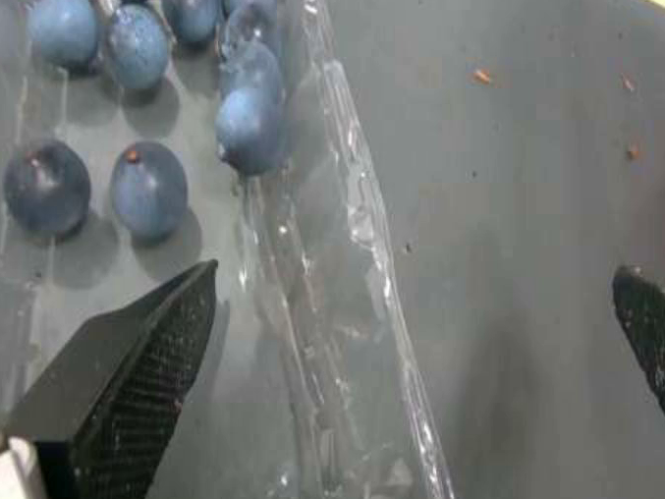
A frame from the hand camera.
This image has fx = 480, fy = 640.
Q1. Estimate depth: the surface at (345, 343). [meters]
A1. 0.138 m

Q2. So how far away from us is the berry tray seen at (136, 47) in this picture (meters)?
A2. 0.153 m

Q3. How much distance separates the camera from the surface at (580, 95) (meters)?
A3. 0.221 m

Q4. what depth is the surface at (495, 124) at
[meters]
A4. 0.197 m

